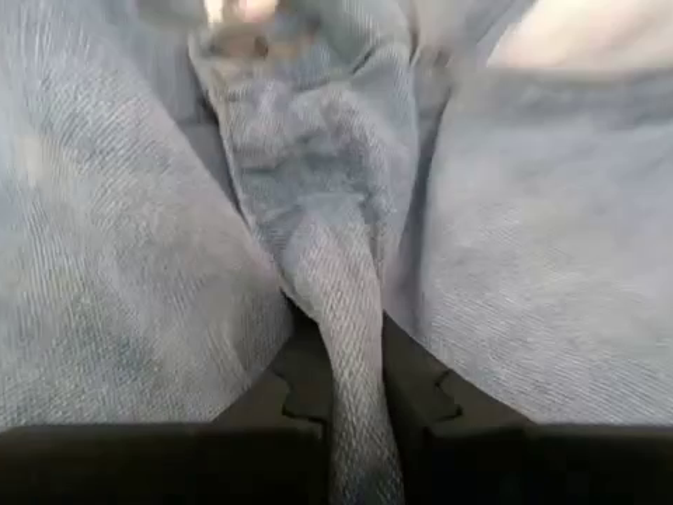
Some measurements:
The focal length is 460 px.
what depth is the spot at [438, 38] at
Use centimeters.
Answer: 19.7 cm
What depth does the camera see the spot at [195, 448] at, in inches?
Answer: 1.3 in
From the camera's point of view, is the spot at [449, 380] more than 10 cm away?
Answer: No
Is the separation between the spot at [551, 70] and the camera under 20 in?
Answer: Yes
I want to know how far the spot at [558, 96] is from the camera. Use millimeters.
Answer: 192 mm
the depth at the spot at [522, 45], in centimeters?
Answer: 19.5 cm
